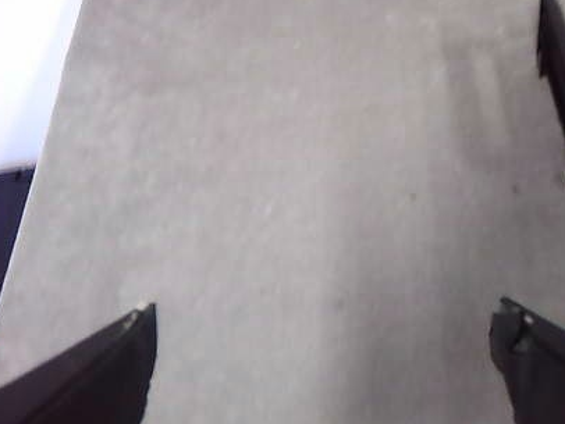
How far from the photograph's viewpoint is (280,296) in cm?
46.3

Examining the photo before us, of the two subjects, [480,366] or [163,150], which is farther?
[163,150]

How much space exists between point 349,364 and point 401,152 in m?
0.170

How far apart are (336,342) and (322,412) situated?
1.81 inches

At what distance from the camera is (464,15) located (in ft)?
1.763

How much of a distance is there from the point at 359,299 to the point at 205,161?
191 millimetres

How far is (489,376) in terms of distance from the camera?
39.0 cm

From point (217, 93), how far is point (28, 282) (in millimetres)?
229

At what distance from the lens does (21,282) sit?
55.0cm

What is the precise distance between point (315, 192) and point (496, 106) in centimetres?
15.7

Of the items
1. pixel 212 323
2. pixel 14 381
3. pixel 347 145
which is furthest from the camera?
pixel 347 145

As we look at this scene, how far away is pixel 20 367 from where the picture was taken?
509 millimetres

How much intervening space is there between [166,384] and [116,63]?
342mm

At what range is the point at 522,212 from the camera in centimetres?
43.4

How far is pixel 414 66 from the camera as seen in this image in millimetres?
528

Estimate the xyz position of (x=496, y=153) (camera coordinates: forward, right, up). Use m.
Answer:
(0.463, 0.160, 0.044)

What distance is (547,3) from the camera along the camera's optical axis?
1.392ft

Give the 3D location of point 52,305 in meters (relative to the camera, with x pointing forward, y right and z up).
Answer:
(0.527, -0.184, -0.075)

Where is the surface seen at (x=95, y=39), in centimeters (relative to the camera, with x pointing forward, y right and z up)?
(67.9, -19.7, 18.2)

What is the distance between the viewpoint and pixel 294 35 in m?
0.589

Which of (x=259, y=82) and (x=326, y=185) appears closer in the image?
(x=326, y=185)

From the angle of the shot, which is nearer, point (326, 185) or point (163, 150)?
point (326, 185)

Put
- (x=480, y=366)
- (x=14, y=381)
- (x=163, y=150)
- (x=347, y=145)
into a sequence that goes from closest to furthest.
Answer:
(x=14, y=381) → (x=480, y=366) → (x=347, y=145) → (x=163, y=150)
